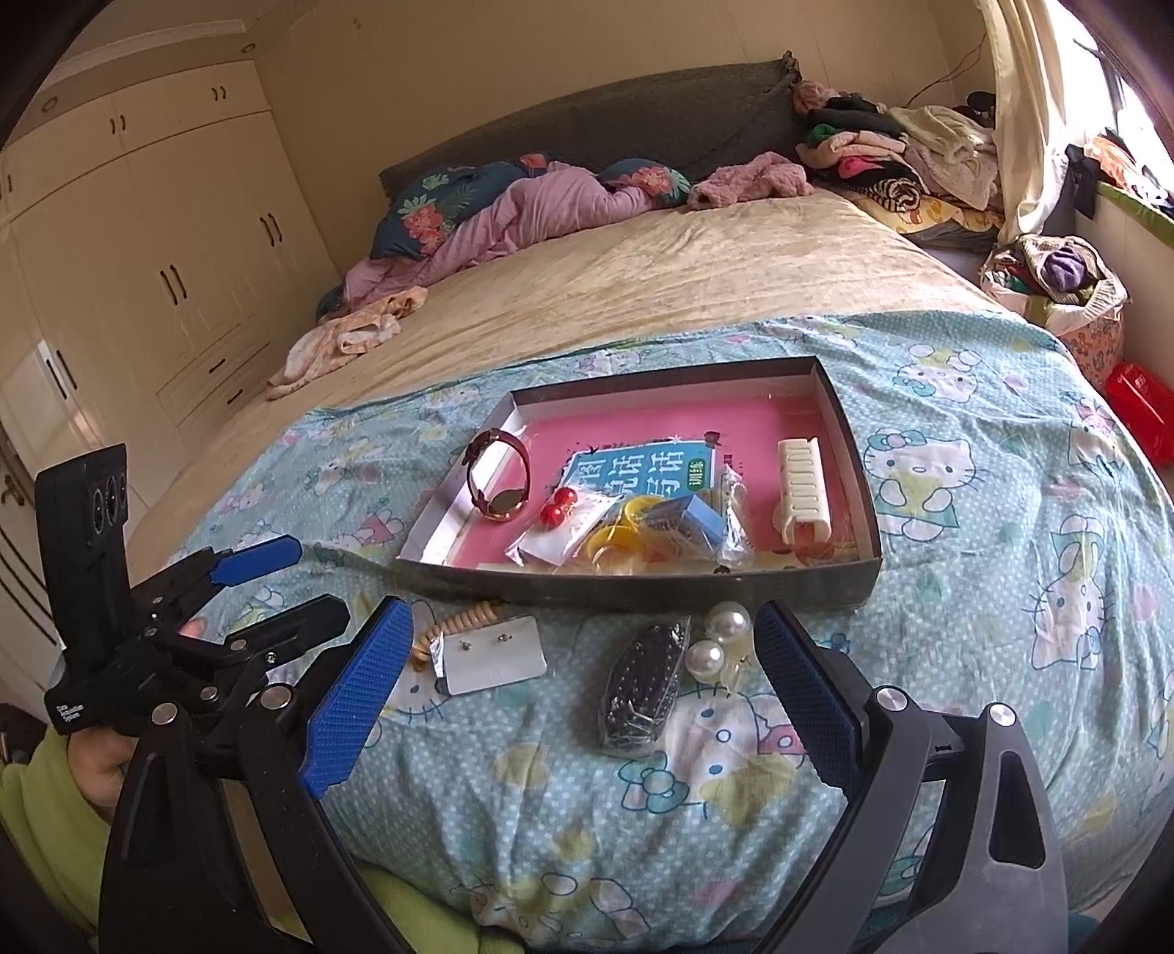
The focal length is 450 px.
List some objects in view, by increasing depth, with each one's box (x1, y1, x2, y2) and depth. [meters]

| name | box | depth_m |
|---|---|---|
| white plastic hair clip | [773, 438, 831, 546] | 0.228 |
| white earring card | [442, 616, 548, 695] | 0.256 |
| blue booklet | [561, 440, 715, 498] | 0.334 |
| pink blanket | [688, 152, 814, 210] | 1.084 |
| pink blanket | [343, 162, 657, 311] | 1.313 |

